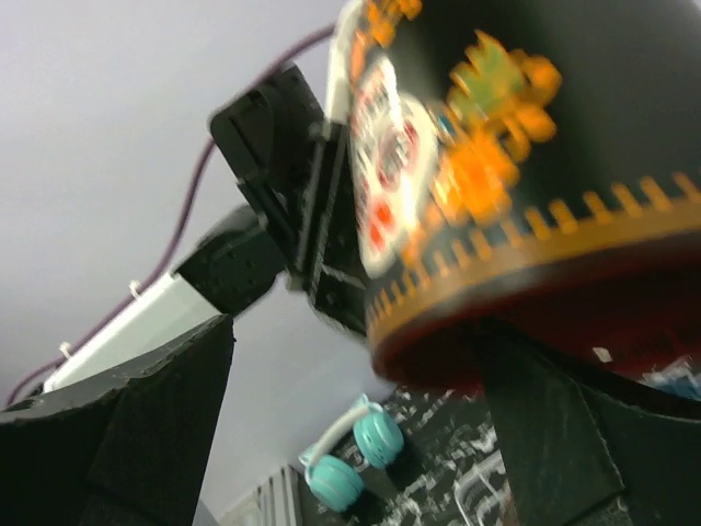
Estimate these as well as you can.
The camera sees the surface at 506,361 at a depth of 11.7 cm.
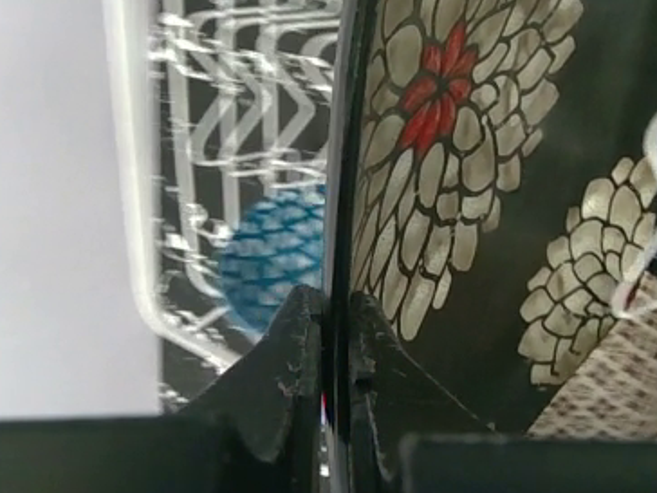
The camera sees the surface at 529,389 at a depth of 25.7 cm.
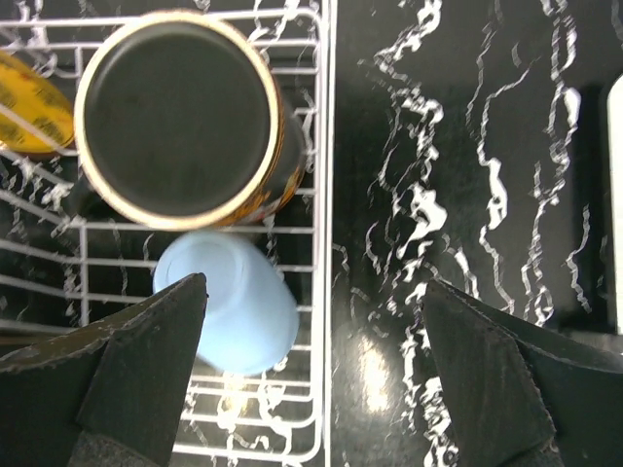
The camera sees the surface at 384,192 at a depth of 30.1 cm.
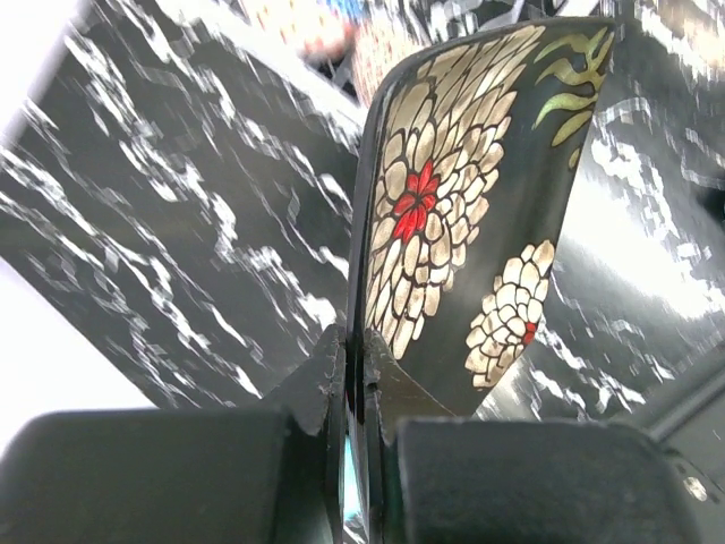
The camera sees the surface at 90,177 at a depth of 50.0 cm.
